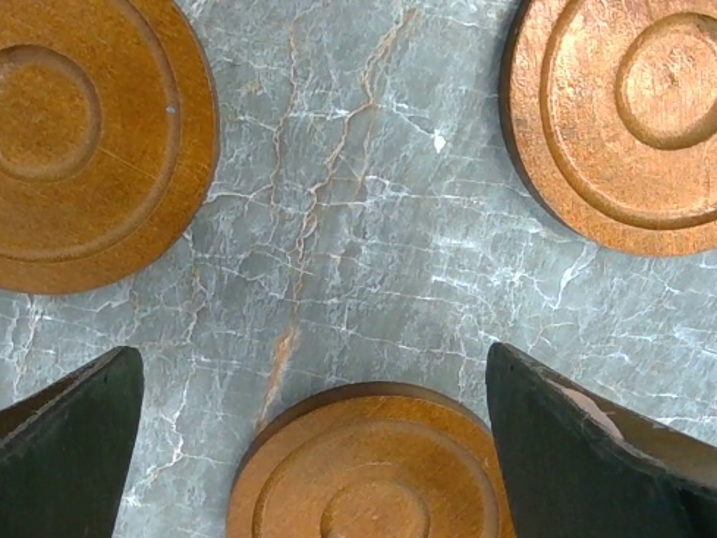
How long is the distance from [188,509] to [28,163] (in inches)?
5.33

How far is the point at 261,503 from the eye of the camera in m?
0.223

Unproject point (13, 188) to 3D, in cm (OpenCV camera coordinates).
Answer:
(-10.7, -2.5, 19.0)

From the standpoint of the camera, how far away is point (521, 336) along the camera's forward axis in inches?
8.93

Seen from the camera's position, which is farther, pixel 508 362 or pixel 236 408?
pixel 236 408

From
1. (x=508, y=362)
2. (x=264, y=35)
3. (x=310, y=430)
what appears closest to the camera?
(x=508, y=362)

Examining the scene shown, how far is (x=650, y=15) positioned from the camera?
196mm

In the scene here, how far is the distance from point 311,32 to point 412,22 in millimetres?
31

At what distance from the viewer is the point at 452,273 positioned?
0.218m

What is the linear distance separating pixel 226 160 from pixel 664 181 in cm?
14.0

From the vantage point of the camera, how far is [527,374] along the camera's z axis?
0.122m

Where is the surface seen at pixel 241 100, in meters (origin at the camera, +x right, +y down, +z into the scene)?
(-0.037, -0.053, 0.198)

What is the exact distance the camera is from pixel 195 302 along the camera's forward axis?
0.213 meters

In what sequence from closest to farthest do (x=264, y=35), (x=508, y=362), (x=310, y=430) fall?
(x=508, y=362) < (x=264, y=35) < (x=310, y=430)

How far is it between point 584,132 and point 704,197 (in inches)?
1.84

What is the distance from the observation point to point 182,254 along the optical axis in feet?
0.683

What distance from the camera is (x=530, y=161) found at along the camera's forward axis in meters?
0.201

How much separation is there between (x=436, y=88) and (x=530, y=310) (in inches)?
3.24

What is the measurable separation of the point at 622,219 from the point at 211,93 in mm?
135

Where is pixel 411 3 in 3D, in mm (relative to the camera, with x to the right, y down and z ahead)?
(16, -81, 196)

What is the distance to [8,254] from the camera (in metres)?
0.192

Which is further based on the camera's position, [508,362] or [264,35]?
[264,35]

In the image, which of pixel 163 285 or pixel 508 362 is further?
pixel 163 285
